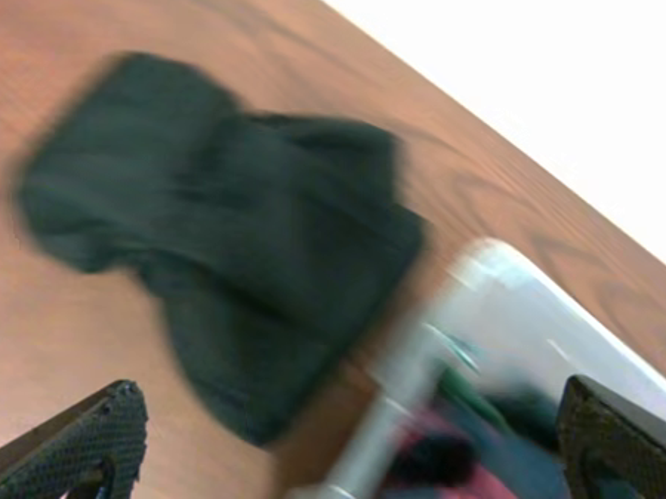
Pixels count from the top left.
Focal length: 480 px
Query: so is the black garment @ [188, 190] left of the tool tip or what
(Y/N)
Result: Y
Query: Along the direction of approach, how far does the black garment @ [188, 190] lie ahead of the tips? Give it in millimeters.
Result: 248 mm
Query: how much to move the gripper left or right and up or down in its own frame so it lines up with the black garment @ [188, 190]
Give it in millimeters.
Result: 108 mm left / 50 mm down
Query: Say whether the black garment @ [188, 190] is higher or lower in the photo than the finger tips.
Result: higher
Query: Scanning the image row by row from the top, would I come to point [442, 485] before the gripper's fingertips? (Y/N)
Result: N
